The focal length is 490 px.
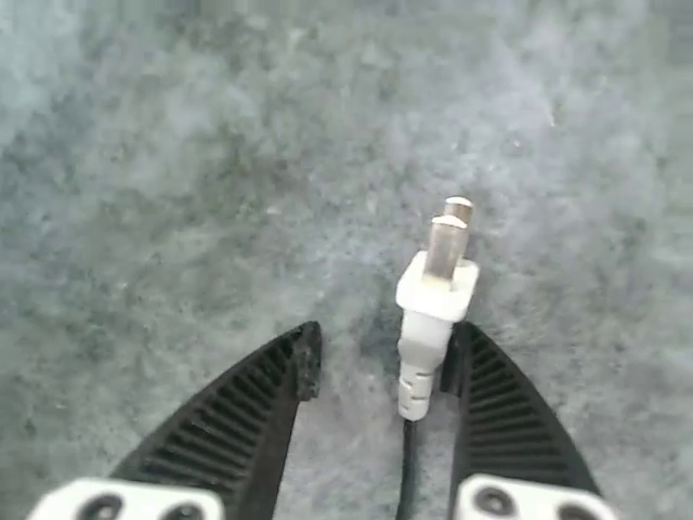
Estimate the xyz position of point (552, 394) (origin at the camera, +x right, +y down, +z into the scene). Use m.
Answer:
(0.047, 0.033, 0.120)

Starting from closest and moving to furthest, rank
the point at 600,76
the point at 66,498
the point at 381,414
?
1. the point at 66,498
2. the point at 600,76
3. the point at 381,414

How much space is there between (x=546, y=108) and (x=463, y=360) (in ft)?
0.18

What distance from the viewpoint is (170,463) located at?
0.271ft

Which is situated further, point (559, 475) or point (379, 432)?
point (379, 432)

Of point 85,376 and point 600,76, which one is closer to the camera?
point 600,76

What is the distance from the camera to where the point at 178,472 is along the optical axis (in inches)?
3.19

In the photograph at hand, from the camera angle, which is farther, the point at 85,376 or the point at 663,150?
the point at 85,376

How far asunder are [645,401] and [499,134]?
74mm

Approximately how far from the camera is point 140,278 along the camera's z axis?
118 mm

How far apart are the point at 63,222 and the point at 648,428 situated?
149 mm

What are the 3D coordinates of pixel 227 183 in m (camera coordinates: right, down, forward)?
(-0.030, -0.018, 0.111)

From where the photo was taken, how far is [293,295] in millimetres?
117

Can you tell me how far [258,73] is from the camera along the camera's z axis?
10.5 centimetres

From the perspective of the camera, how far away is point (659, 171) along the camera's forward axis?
0.11 metres

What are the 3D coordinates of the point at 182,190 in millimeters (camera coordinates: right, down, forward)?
(-40, -16, 112)

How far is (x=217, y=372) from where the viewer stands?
0.12 metres

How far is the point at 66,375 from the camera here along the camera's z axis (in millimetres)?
126

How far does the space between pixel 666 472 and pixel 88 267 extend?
5.97 inches

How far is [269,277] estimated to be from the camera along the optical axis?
0.12 metres

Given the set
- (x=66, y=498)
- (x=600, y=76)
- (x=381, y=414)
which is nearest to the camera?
(x=66, y=498)

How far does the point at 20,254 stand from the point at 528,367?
12.6 centimetres
